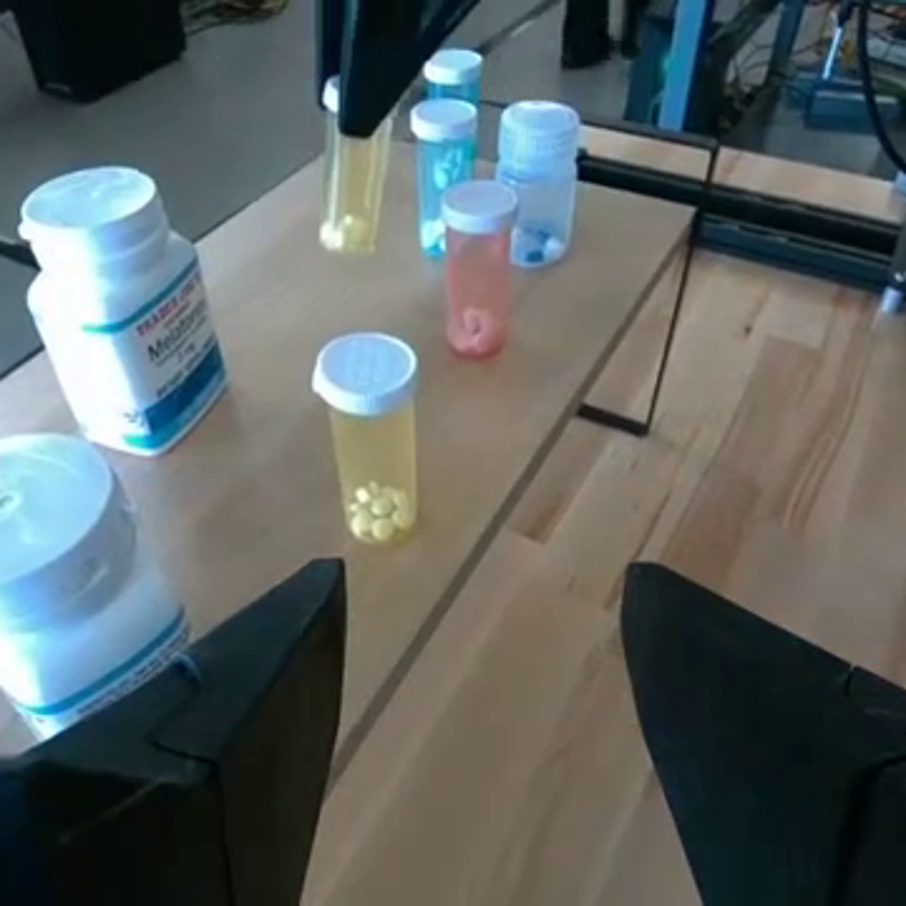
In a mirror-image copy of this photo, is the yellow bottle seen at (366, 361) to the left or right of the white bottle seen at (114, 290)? left
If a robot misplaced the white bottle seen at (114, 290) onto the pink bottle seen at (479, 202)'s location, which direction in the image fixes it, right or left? left
